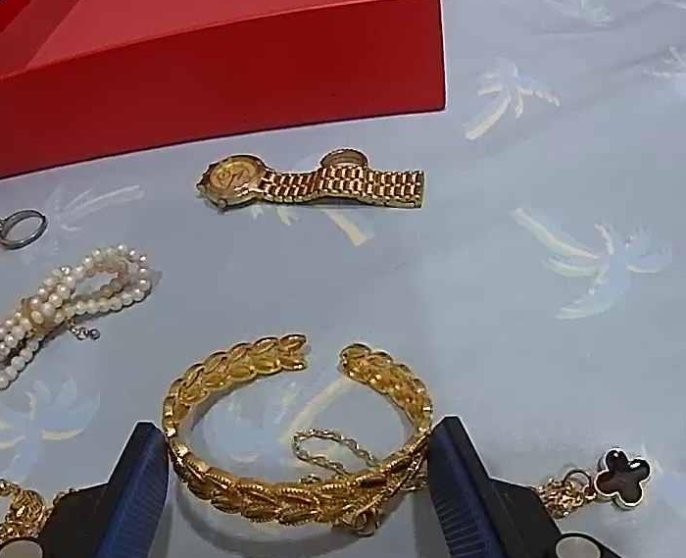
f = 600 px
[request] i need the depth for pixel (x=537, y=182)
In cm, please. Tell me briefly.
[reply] The estimated depth of pixel (x=537, y=182) from the camera is 19.3 cm.
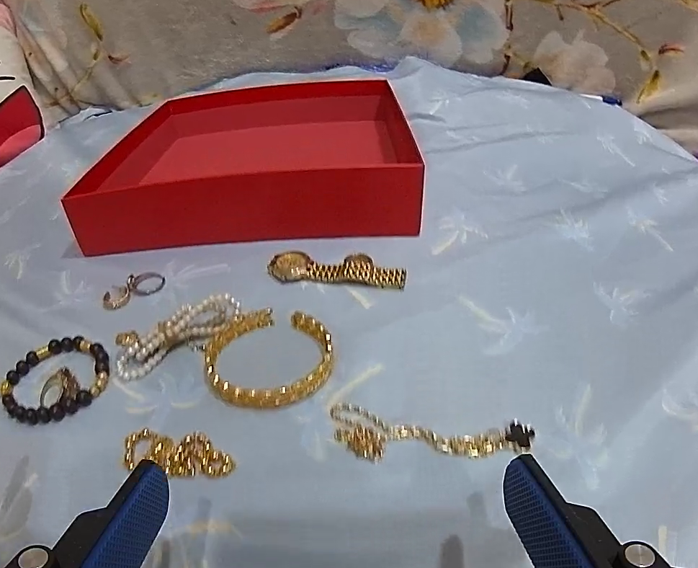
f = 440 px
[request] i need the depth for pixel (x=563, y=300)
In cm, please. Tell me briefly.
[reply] The estimated depth of pixel (x=563, y=300) from the camera is 23.3 cm.
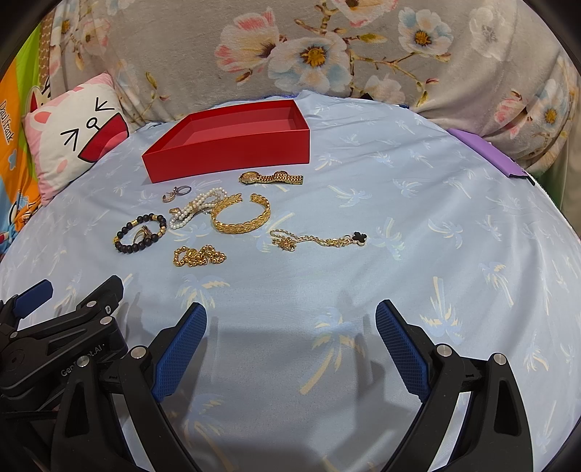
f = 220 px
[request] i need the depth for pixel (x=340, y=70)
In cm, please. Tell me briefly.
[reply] The estimated depth of pixel (x=340, y=70) from the camera is 46.7 cm.
